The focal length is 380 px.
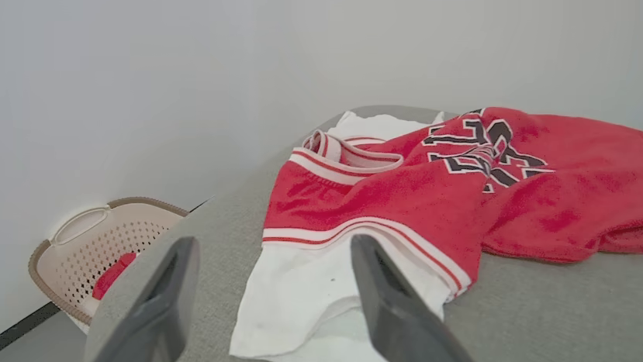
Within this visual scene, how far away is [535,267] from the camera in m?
0.285

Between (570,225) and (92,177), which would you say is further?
(92,177)

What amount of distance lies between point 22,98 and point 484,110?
62.4 centimetres

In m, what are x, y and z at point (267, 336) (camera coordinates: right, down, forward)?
(-0.034, 0.097, 0.233)

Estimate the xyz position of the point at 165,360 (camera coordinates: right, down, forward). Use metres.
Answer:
(-0.033, 0.038, 0.077)

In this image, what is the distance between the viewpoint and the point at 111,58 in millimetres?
621

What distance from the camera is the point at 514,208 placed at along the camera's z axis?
1.050 ft

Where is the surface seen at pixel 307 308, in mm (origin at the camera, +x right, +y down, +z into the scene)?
(-9, 82, 244)

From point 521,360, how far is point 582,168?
0.661ft

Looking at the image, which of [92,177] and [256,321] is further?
[92,177]

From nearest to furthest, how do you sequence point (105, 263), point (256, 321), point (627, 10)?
point (256, 321) → point (627, 10) → point (105, 263)

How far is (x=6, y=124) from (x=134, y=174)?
0.805ft

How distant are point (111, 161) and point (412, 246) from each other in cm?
62.7

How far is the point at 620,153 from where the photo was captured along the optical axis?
16.92 inches

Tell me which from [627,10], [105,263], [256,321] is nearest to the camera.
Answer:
[256,321]

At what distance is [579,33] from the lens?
55.6cm

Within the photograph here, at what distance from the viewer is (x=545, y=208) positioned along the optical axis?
1.053ft

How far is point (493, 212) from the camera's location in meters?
0.306

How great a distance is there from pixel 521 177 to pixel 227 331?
11.69 inches

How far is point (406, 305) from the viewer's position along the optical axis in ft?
0.266

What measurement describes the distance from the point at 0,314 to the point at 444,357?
82.8 centimetres

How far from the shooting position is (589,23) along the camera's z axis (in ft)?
1.791

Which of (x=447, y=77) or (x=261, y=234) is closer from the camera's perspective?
(x=261, y=234)
